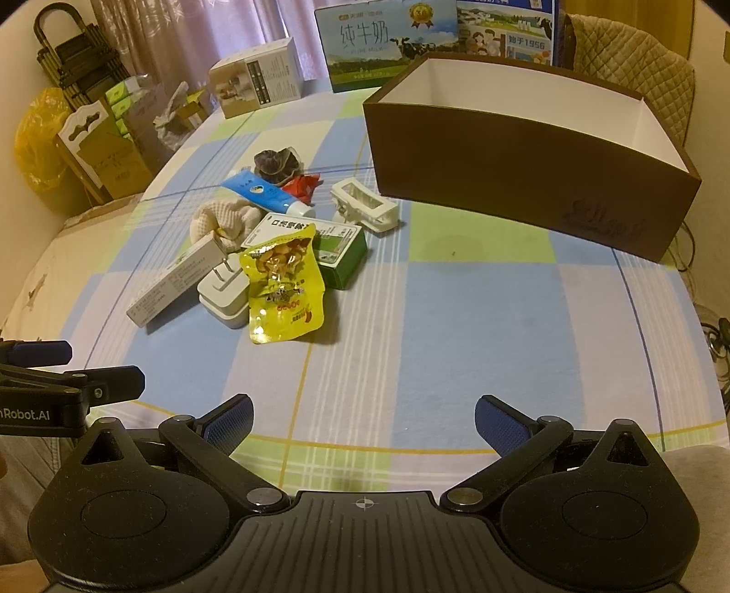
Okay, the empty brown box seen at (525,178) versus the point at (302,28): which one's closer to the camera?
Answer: empty brown box seen at (525,178)
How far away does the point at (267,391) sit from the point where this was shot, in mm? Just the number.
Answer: 263
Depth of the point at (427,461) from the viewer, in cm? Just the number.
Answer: 21.3
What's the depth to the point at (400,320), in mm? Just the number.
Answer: 286
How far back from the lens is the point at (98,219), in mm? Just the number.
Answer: 1124
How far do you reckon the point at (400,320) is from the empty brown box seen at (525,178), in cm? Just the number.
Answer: 18.3
